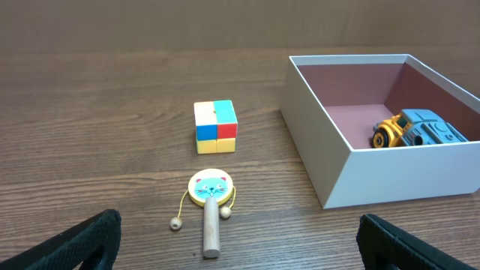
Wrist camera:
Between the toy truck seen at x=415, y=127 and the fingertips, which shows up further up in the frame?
the toy truck seen at x=415, y=127
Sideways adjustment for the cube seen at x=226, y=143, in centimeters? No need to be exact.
left 2 cm
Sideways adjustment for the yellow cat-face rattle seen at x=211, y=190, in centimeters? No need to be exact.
left 3 cm
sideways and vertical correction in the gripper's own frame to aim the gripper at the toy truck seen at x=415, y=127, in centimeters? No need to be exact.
right 20 cm, down 4 cm
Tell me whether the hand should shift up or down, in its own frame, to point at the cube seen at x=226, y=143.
down
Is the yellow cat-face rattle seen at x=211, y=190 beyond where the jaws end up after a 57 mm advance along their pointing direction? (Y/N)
Y
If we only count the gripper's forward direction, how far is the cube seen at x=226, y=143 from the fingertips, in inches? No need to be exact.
8 in
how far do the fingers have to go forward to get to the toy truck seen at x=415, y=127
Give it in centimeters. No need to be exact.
18 cm
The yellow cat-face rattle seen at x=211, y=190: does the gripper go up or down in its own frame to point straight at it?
down
